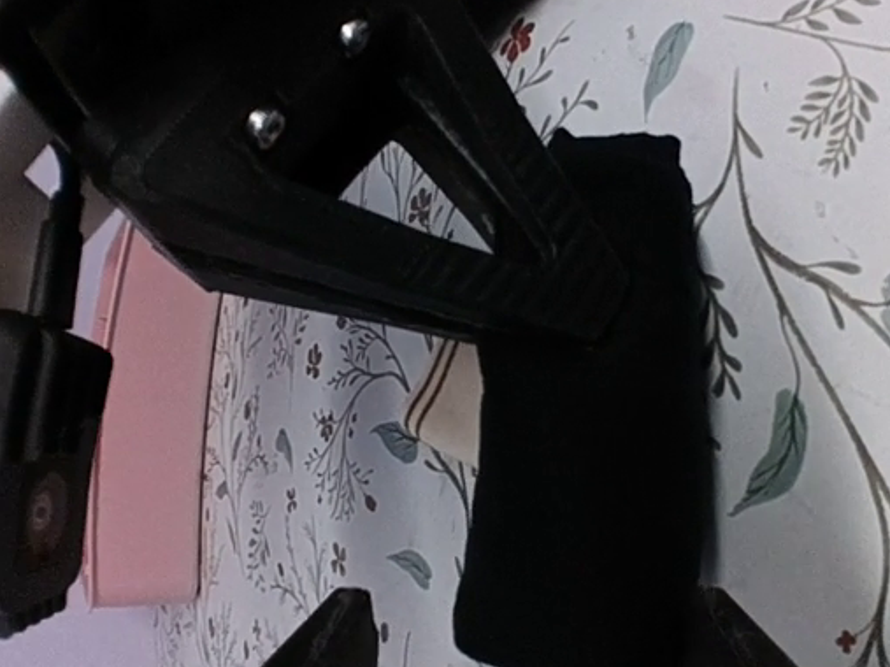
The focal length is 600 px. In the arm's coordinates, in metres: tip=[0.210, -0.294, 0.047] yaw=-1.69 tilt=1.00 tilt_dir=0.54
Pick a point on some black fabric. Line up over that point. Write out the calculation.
Black fabric: pixel (592, 495)
Spot straight below the gripper: (538, 616)
Offset right in the image ~ 0.008 m
Offset up in the image ~ 0.021 m
Image right, in the arm's axes = (cos(yaw), sin(yaw)) = (cos(-1.69), sin(-1.69)) = (-0.119, -0.993)
Image up, in the arm's axes = (-sin(yaw), cos(yaw)) = (0.993, -0.119)
Move = offset right * image right + offset up * image up = 0.008 * (-0.119, -0.993) + 0.021 * (0.993, -0.119) = (0.020, -0.010) m
Goal = tip + move = (0.210, -0.294) + (0.020, -0.010) = (0.230, -0.304) m
Length of the move = sqrt(0.020**2 + (-0.010)**2) = 0.022 m
Lined up already (within 0.02 m)? 0.022 >= 0.02, so no
